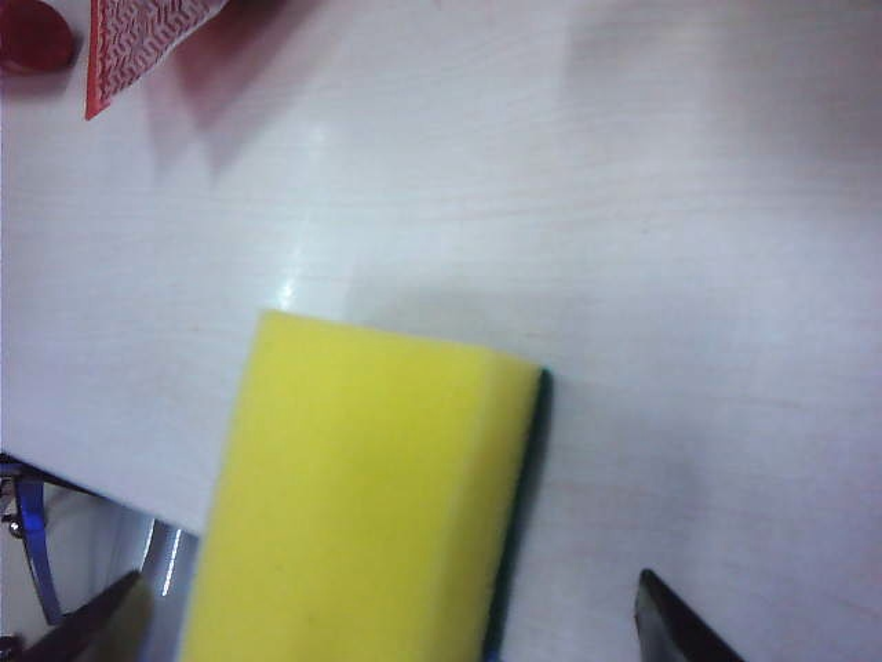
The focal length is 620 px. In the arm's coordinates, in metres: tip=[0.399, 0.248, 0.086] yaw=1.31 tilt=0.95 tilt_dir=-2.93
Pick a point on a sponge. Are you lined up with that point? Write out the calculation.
Sponge: at (353, 544)
Where the gripper would land if lowered straight down: (489, 559)
Error right in the image ≈ -0.026 m
Error up in the image ≈ 0.003 m
Image right, in the arm's axes = (cos(yaw), sin(yaw)) = (cos(1.31), sin(1.31)) = (0.258, 0.966)
Image up, in the arm's axes = (-sin(yaw), cos(yaw)) = (-0.966, 0.258)
Move = error right × image right + error up × image up = -0.026 × (0.258, 0.966) + 0.003 × (-0.966, 0.258) = (-0.010, -0.024) m
Target = tip + move = (0.399, 0.248) + (-0.010, -0.024) = (0.389, 0.224) m
Length of the move = √((-0.010)² + (-0.024)²) = 0.026 m
Lined up (within 0.02 m)? 0.026 ≥ 0.02, so no
